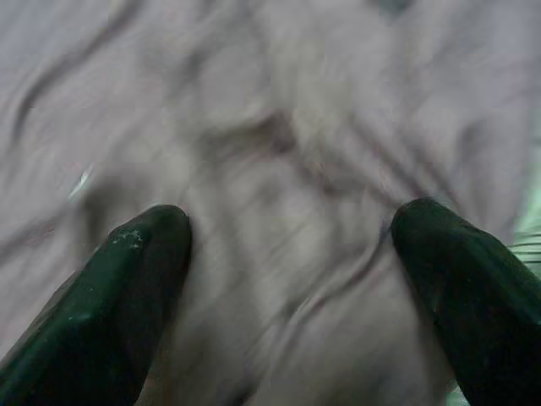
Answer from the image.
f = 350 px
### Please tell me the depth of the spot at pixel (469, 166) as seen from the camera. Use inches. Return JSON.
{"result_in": 3.8}

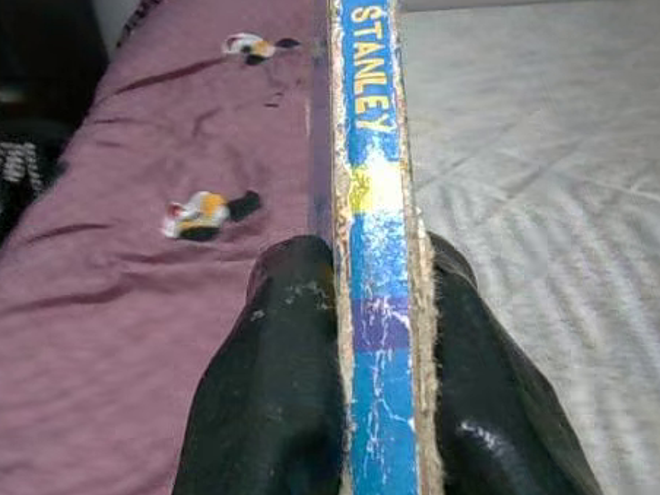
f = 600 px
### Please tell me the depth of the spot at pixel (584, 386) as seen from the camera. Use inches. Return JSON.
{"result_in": 19.5}

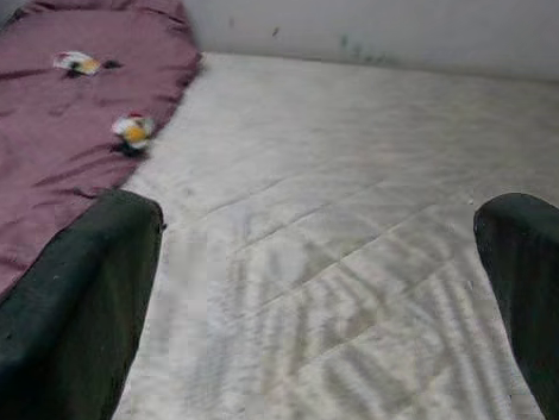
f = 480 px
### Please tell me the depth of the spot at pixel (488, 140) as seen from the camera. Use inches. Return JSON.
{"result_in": 38.3}

